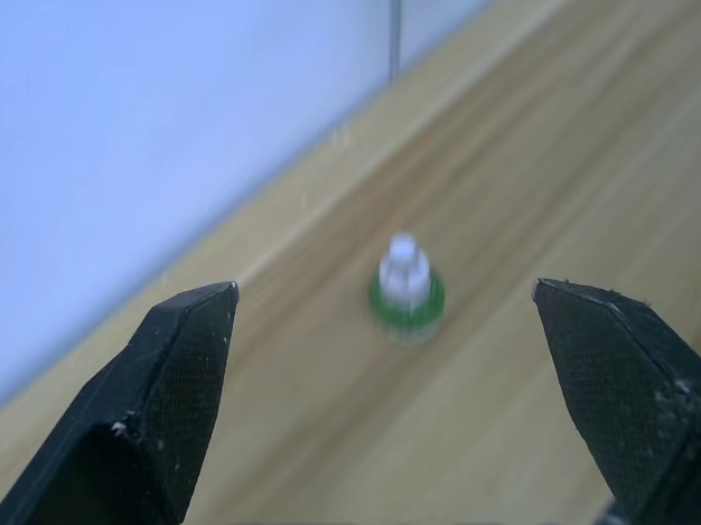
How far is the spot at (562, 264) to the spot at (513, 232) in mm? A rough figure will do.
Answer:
around 41mm
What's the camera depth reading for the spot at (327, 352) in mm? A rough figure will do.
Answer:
around 312mm
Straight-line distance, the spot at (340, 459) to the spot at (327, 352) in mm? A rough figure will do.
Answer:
around 70mm
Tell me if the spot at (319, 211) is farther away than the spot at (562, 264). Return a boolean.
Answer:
true
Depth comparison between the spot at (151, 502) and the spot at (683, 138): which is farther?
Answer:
the spot at (683, 138)
